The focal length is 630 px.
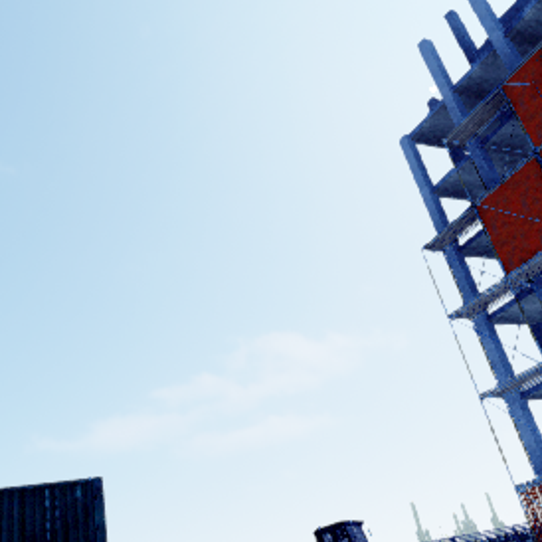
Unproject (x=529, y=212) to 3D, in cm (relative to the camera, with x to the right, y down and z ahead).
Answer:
(1112, -267, 2775)

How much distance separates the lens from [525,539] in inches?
1297

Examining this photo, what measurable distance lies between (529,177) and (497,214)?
89.4 inches

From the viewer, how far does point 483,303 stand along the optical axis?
31005 mm

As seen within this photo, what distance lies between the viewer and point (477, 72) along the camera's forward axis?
33782 mm

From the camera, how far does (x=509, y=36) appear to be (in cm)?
3192

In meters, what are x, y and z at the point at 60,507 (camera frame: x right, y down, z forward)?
(-5.32, 5.84, 16.13)

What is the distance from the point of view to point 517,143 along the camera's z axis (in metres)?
33.4

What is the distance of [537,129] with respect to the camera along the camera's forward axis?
27.5 m

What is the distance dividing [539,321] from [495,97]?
12.1m

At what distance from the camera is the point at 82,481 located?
1663 cm

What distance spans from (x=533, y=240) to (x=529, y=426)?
7.82 m

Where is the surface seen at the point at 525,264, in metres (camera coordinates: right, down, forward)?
(11.86, -0.49, 30.23)

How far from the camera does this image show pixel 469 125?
104ft

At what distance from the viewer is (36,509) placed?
15.9 meters
